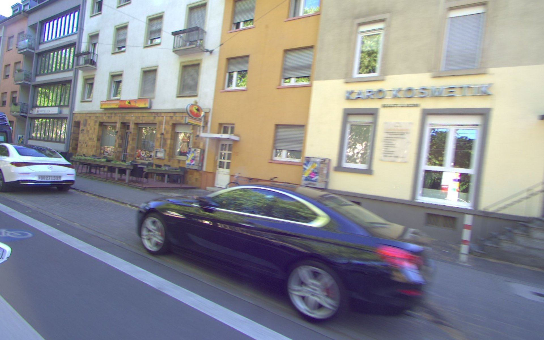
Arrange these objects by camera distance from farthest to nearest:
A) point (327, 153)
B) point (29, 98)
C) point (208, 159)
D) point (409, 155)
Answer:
point (29, 98) → point (208, 159) → point (327, 153) → point (409, 155)

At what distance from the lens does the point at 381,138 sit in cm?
903

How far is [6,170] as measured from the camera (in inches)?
326

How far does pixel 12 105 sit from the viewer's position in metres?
26.2

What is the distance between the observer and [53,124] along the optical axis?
23.3 m

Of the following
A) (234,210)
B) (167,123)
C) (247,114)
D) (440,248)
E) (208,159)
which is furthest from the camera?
(167,123)

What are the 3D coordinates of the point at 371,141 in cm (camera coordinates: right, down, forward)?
(322, -115, 917)

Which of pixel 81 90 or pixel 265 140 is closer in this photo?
pixel 265 140

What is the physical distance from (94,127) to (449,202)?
21573 mm

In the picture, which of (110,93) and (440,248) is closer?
(440,248)

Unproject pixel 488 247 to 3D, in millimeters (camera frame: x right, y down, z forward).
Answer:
(5042, 1577, 6566)

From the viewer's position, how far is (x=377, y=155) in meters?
9.03

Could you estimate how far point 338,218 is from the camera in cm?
317

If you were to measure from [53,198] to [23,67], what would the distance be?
2751 centimetres

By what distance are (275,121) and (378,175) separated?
499 cm

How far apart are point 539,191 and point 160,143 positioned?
1597cm

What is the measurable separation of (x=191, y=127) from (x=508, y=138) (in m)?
12.0

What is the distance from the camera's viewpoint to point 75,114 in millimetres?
21198

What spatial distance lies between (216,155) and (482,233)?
1082 centimetres

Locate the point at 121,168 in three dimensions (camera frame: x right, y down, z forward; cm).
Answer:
(-672, -37, 1235)

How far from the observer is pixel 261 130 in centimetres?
1237

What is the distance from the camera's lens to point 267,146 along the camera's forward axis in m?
12.1

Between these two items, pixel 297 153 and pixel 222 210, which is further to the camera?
pixel 297 153
